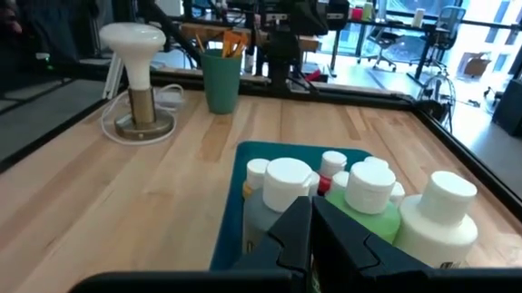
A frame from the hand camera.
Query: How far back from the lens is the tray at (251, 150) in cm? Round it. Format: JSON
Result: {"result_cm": 40}
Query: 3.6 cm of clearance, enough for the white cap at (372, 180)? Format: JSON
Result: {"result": true}
